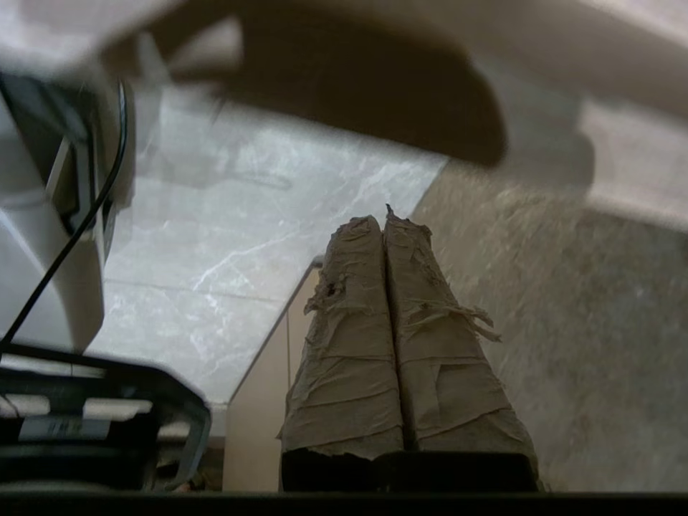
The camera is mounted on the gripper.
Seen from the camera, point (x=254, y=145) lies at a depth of 688 mm.
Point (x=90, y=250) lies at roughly 470 mm from the camera.
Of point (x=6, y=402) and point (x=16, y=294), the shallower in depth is point (x=6, y=402).
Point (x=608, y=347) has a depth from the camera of 430 mm.
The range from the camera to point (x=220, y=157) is 688 mm.
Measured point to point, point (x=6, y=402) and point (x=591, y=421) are 465 mm apart.
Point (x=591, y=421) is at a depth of 438 mm.
